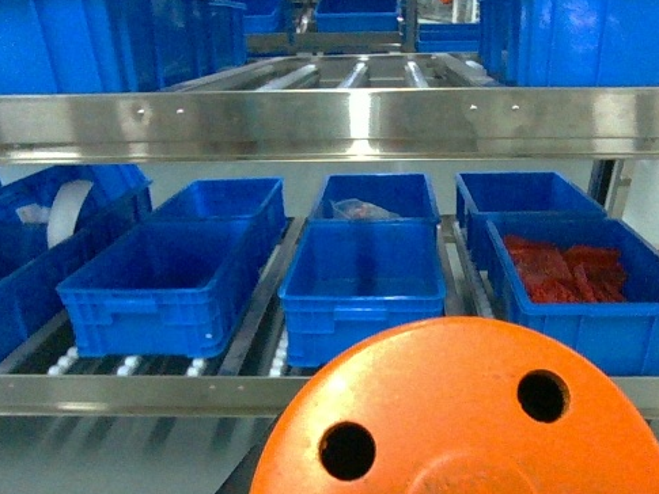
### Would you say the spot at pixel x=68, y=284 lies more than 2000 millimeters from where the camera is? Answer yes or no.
No.

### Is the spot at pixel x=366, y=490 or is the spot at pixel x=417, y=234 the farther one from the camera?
The spot at pixel x=417, y=234.

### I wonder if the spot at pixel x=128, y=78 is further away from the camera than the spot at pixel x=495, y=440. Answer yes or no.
Yes.

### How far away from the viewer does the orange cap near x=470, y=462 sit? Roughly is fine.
71 millimeters.

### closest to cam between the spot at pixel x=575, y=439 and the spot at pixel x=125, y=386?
The spot at pixel x=575, y=439.

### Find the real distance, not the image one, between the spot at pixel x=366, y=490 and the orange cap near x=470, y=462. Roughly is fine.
15 millimeters.

